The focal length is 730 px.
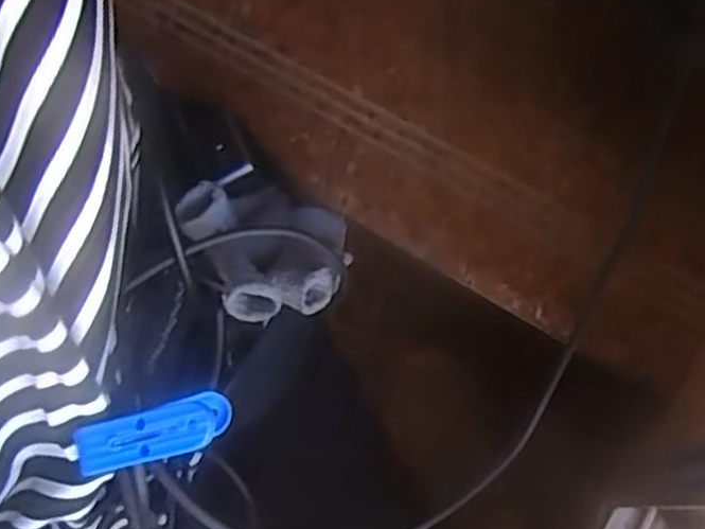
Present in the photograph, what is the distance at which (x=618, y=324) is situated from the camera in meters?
0.46

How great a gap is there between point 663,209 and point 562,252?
0.08 metres

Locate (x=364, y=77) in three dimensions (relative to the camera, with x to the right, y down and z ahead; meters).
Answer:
(0.010, -0.143, 0.561)

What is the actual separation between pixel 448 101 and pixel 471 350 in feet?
0.76

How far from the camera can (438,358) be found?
2.131 ft

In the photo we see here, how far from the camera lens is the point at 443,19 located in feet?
1.86

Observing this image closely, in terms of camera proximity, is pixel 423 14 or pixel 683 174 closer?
pixel 683 174

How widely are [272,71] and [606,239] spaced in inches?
11.16

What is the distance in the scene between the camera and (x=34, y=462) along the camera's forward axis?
32.4cm

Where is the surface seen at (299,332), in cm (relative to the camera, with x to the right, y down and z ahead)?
(-3.7, 4.8, 53.1)

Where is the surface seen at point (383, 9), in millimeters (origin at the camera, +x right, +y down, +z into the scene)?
(25, -204, 582)

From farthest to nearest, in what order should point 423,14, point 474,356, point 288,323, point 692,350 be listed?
point 474,356 → point 423,14 → point 288,323 → point 692,350

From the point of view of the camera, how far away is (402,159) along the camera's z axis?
537mm

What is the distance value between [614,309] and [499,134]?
0.507 feet

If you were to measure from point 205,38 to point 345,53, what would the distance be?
11.5cm

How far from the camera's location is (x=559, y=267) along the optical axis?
488 millimetres

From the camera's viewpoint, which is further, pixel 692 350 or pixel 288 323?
pixel 288 323

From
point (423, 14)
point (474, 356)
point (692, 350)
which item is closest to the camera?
point (692, 350)

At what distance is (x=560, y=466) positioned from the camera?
0.58 m

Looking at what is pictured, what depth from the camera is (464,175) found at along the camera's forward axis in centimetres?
52.7

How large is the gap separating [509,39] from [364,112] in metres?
0.13

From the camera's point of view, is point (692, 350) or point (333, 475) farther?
point (333, 475)

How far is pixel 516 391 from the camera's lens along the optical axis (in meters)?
0.64
